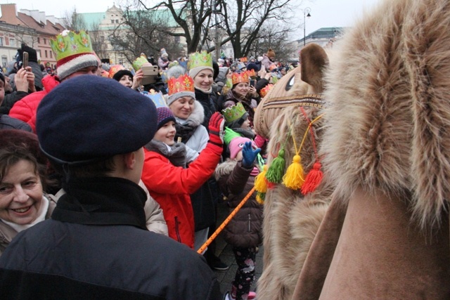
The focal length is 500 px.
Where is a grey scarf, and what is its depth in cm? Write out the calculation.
Pixel: (171, 153)
Opposite edges: (148, 143), (185, 159)
Span in the image = sqrt((185 - 148)^2 + (159 - 143)^2) = 40 px
Physical span ≈ 22.0 cm
Depth = focal length * physical span / span in the image = 500 * 22.0 / 40 = 275.0 cm
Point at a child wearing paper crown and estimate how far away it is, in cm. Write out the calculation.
Pixel: (175, 171)
Opposite edges: (161, 95), (178, 241)
Span in the image = sqrt((178 - 161)^2 + (241 - 95)^2) = 147 px
Physical span ≈ 76.8 cm
Depth = focal length * physical span / span in the image = 500 * 76.8 / 147 = 261.2 cm
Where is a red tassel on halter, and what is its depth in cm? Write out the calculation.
Pixel: (313, 179)
Opposite edges: (304, 194), (320, 163)
Span in the image = sqrt((320 - 304)^2 + (194 - 163)^2) = 35 px
Physical span ≈ 12.4 cm
Depth = focal length * physical span / span in the image = 500 * 12.4 / 35 = 177.1 cm
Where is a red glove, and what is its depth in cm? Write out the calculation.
Pixel: (216, 129)
Opposite edges: (216, 112), (216, 145)
Span in the image = 145 - 112 = 33 px
Physical span ≈ 16.7 cm
Depth = focal length * physical span / span in the image = 500 * 16.7 / 33 = 253.0 cm
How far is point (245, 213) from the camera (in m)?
2.980
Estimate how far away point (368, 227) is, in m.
1.299
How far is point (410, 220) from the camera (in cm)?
128.4
